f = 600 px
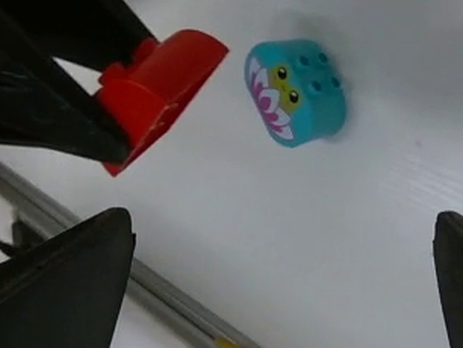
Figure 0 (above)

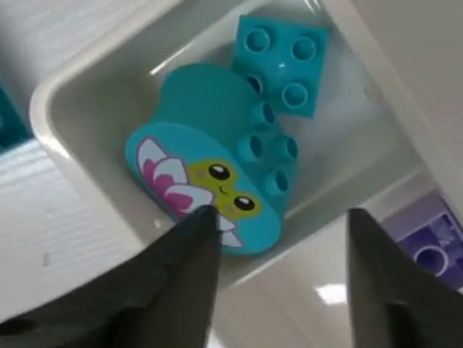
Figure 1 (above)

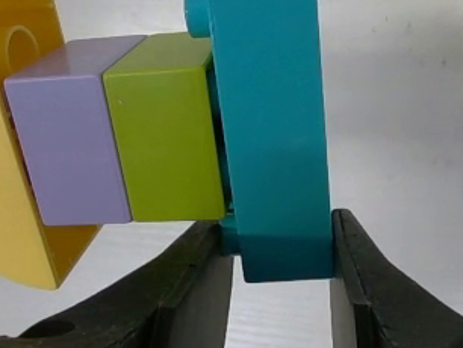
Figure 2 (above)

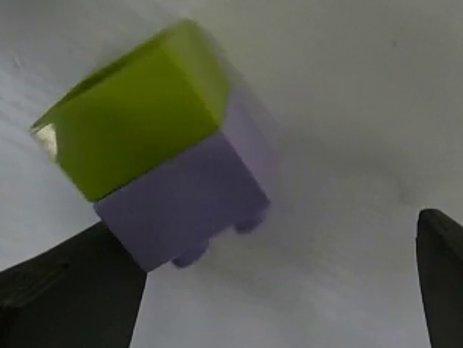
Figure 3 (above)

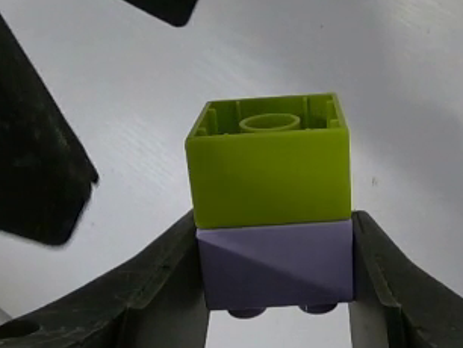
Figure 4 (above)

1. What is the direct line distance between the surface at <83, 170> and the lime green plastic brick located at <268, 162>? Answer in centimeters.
They're about 4 centimeters apart.
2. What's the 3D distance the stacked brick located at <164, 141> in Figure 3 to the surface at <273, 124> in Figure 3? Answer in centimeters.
Around 4 centimeters, point to point.
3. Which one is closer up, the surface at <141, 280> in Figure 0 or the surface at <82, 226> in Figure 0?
The nearer one is the surface at <82, 226> in Figure 0.
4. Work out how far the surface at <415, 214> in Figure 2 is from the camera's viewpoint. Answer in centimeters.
The depth is 28 centimeters.
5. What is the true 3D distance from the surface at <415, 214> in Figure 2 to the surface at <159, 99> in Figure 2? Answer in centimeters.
That's roughly 20 centimeters.
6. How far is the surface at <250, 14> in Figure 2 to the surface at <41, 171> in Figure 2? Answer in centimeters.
Close to 5 centimeters.
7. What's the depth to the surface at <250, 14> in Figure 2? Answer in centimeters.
Somewhere near 10 centimeters.
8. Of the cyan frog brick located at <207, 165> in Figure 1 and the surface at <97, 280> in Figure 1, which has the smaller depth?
The surface at <97, 280> in Figure 1 is in front.
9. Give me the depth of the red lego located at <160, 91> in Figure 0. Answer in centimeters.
Roughly 18 centimeters from the viewpoint.
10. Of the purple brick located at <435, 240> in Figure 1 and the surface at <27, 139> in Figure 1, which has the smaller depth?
The purple brick located at <435, 240> in Figure 1 is in front.
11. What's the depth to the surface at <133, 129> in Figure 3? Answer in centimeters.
The depth is 11 centimeters.
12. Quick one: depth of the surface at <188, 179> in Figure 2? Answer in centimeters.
About 12 centimeters.
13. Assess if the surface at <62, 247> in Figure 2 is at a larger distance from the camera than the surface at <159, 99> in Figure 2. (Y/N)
Y
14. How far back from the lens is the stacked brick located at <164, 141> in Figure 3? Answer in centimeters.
The camera is 11 centimeters from the stacked brick located at <164, 141> in Figure 3.
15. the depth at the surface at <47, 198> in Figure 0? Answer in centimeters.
The depth is 68 centimeters.
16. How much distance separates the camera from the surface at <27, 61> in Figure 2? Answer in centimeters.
The surface at <27, 61> in Figure 2 sits about 12 centimeters away.
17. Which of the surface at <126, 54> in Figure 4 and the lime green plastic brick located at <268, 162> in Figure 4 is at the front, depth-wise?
the lime green plastic brick located at <268, 162> in Figure 4
